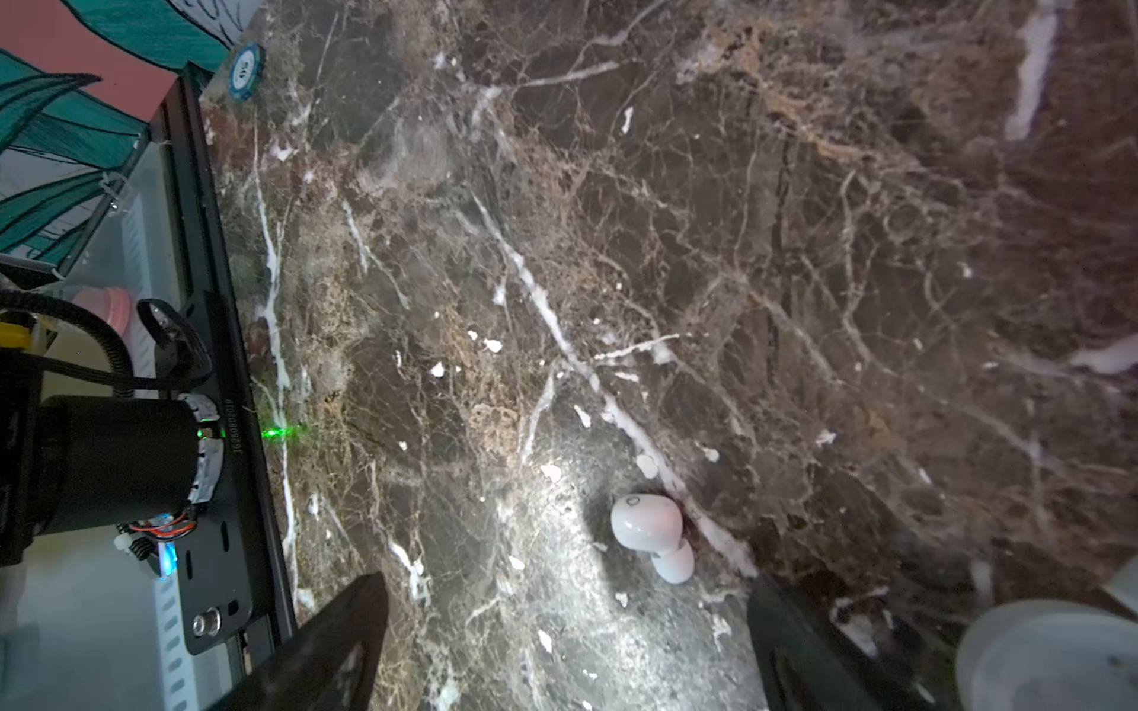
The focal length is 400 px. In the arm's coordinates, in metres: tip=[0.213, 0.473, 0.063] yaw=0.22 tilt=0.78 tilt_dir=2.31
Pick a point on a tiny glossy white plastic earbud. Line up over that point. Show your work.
Tiny glossy white plastic earbud: pixel (646, 514)
Going straight down, the gripper lands at: (619, 552)
Error right in the picture ≈ 0.011 m
Error up in the picture ≈ 0.013 m
Picture right, in the arm's axes = (cos(yaw), sin(yaw)) = (cos(0.22), sin(0.22)) = (0.976, 0.218)
Picture up, in the arm's axes = (-sin(yaw), cos(yaw)) = (-0.218, 0.976)
Move = error right × picture right + error up × picture up = 0.011 × (0.976, 0.218) + 0.013 × (-0.218, 0.976) = (0.008, 0.015) m
Target = tip + move = (0.213, 0.473) + (0.008, 0.015) = (0.221, 0.488) m
Distance to move = √(0.008² + 0.015²) = 0.017 m
Lined up before the move (within 0.02 m)? 0.017 < 0.02, so yes
